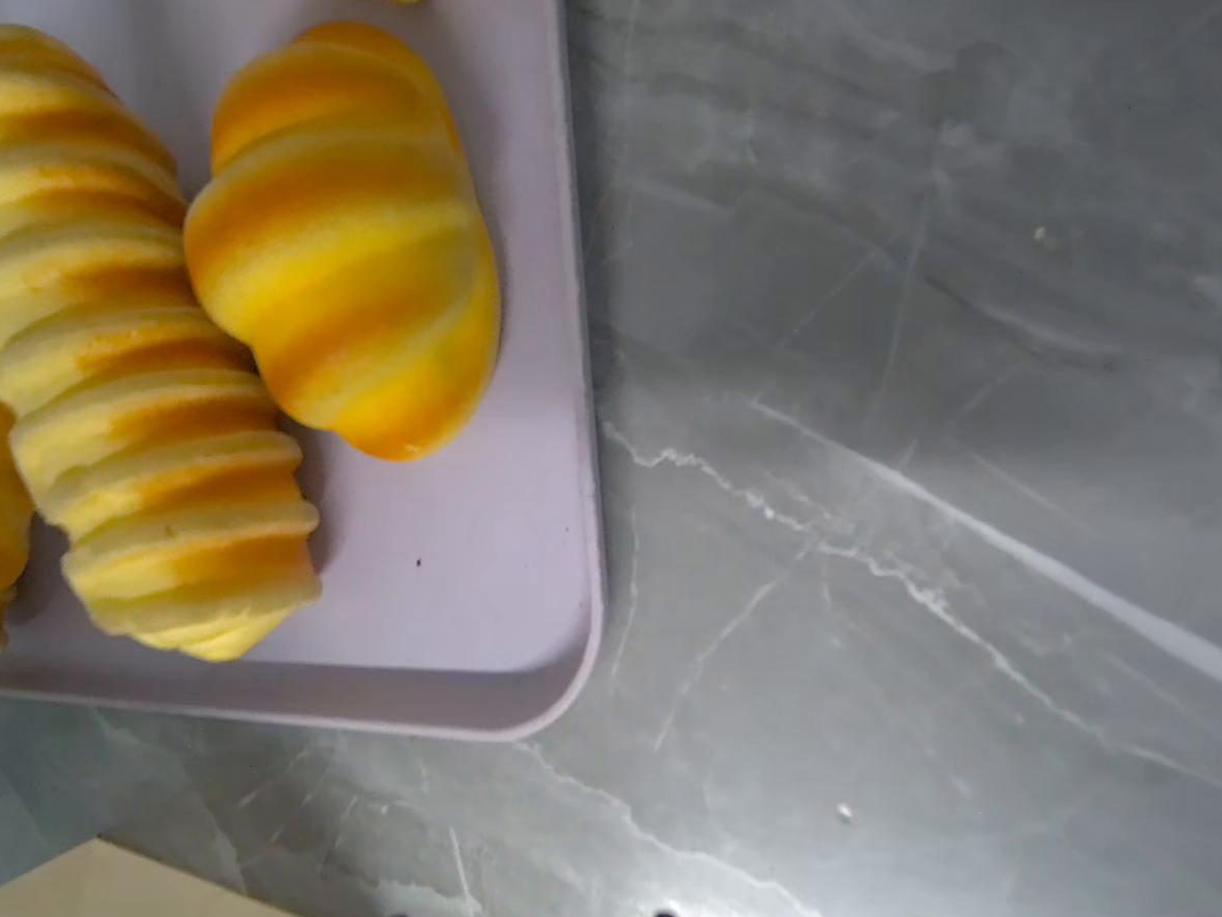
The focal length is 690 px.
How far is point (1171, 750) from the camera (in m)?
0.132
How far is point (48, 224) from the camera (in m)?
0.158
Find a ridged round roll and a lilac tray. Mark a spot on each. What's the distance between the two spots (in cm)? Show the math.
Ridged round roll: at (338, 248), depth ≈ 14.7 cm
Lilac tray: at (448, 634), depth ≈ 19.4 cm
Difference across the image ≈ 8.4 cm
Depth difference = 19.4 − 14.7 = 4.7 cm
Total distance = √(difference across the image² + depth difference²) = √(8.4² + 4.7²) = 9.6 cm
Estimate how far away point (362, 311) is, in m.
0.152
